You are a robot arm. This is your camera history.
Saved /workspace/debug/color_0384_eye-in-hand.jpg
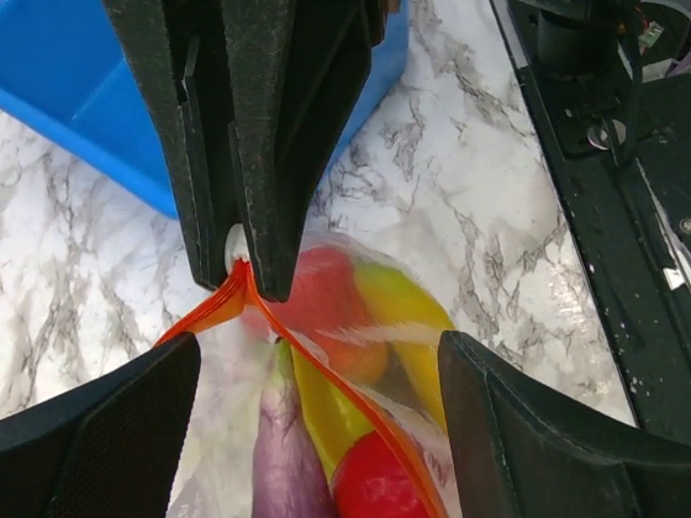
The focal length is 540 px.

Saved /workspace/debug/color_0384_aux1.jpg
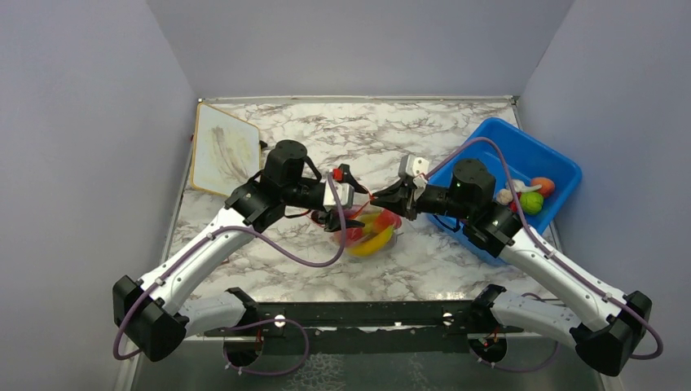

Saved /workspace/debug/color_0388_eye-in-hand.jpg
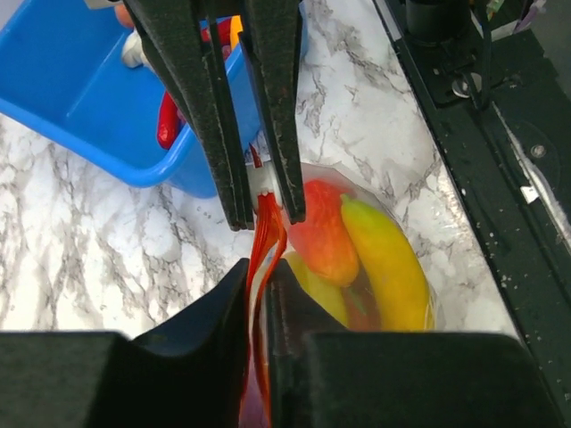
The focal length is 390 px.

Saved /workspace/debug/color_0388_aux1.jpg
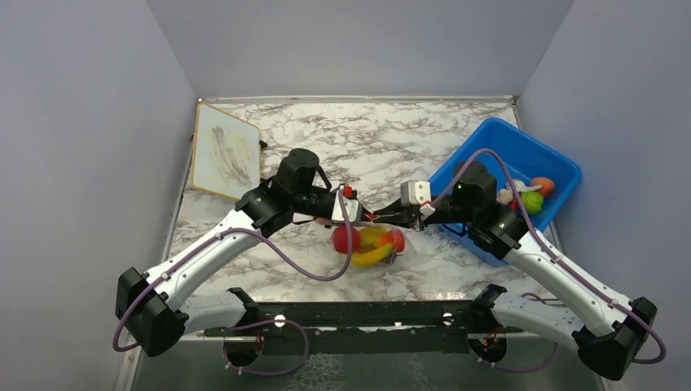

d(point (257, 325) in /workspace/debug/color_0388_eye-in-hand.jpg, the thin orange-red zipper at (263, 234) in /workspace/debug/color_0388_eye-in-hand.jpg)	1.1 in
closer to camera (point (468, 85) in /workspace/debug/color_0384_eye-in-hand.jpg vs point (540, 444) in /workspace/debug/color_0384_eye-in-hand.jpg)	Point (540, 444) in /workspace/debug/color_0384_eye-in-hand.jpg
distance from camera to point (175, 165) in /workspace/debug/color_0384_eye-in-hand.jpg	4.9 in
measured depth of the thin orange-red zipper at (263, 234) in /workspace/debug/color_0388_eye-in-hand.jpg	4.6 in
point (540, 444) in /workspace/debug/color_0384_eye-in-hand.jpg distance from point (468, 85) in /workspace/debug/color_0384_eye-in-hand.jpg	18.5 in
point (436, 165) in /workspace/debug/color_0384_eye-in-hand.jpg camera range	18.6 in
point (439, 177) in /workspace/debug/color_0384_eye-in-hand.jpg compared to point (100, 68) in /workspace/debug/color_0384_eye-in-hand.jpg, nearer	Point (439, 177) in /workspace/debug/color_0384_eye-in-hand.jpg
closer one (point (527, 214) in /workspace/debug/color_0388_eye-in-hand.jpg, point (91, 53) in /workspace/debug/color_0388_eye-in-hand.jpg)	Point (527, 214) in /workspace/debug/color_0388_eye-in-hand.jpg
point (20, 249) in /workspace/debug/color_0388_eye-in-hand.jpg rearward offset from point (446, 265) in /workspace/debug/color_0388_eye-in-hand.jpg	7.2 in
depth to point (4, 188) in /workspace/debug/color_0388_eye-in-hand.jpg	23.4 in
